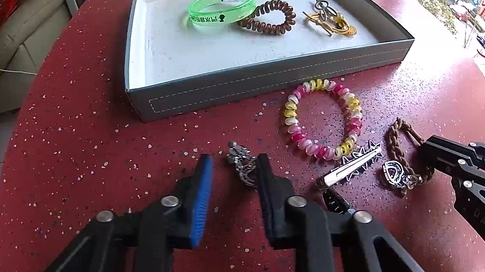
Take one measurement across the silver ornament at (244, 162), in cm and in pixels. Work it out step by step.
True span ≈ 1.5 cm
Opposite edges: (235, 169), (254, 156)
Span in the image = sqrt((254 - 235)^2 + (169 - 156)^2) = 23 px
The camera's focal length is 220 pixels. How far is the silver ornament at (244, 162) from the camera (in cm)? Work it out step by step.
Depth = focal length * true span / span in the image = 220 * 1.5 / 23 = 14.3 cm
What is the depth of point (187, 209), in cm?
7.4
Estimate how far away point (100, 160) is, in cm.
13.6
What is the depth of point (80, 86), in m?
0.181
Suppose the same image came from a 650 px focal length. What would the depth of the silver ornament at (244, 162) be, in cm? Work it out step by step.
Depth = focal length * true span / span in the image = 650 * 1.5 / 23 = 42.4 cm
